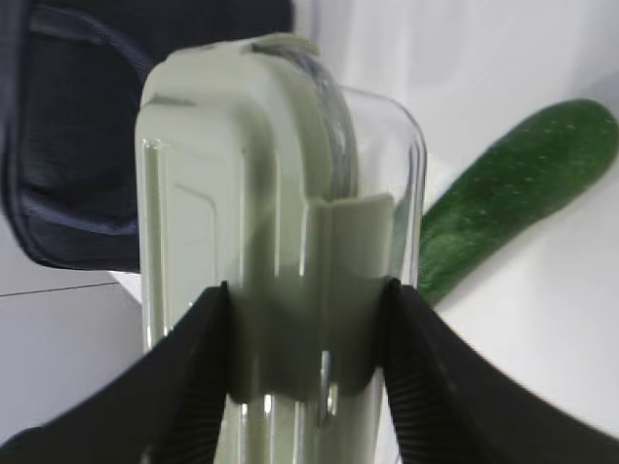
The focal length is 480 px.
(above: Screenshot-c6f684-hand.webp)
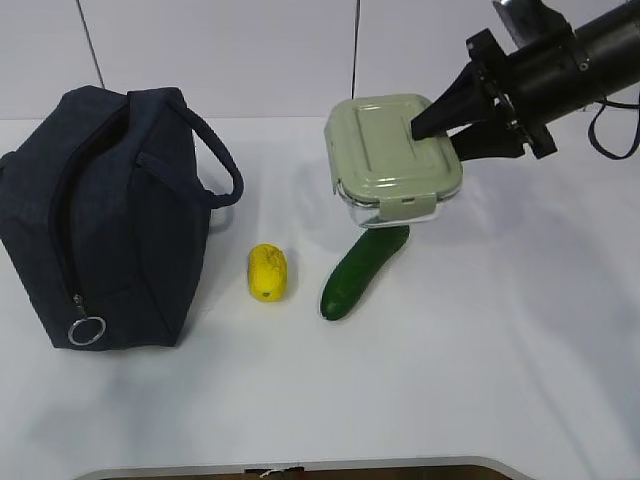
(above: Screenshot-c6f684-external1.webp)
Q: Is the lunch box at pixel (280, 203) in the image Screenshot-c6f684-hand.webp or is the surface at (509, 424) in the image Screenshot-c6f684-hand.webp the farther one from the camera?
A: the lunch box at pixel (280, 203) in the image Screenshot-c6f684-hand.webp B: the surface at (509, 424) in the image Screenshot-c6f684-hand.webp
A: A
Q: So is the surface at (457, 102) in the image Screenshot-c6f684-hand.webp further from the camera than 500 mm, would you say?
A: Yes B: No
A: B
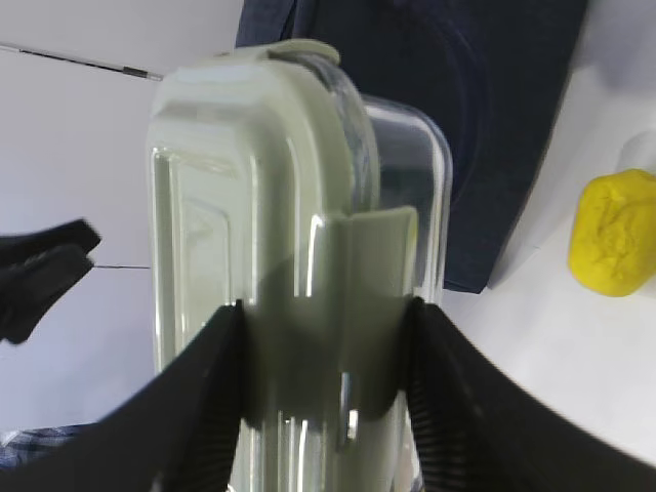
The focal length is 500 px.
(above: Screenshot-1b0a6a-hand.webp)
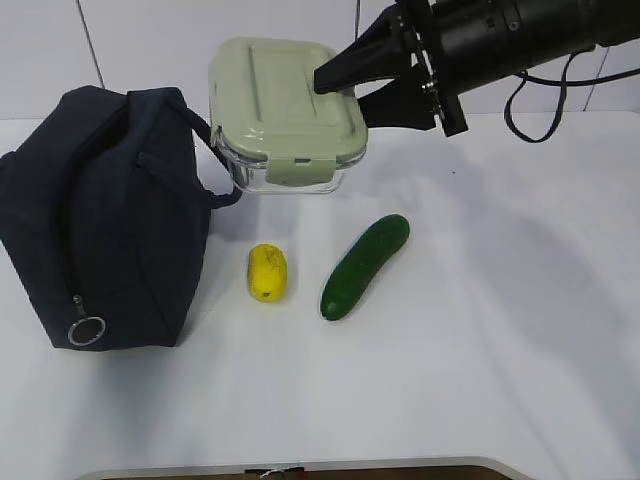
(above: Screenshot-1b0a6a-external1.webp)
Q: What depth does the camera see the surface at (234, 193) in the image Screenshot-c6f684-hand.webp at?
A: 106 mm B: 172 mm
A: A
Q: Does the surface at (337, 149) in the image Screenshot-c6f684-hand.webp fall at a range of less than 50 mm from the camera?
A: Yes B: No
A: B
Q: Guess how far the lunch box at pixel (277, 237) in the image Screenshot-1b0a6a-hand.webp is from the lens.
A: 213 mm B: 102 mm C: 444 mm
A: B
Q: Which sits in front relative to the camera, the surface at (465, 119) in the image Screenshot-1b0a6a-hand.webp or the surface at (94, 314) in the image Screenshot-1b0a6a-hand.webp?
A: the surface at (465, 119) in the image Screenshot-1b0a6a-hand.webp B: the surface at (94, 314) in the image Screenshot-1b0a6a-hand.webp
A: A
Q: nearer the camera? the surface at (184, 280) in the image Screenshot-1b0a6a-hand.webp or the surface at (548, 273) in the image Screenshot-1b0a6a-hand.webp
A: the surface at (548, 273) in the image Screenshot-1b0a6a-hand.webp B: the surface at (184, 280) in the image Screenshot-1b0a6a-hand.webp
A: B
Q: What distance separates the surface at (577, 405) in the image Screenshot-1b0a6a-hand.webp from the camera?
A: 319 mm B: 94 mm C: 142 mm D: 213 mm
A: A
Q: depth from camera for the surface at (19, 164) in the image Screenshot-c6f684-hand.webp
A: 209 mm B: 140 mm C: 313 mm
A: C
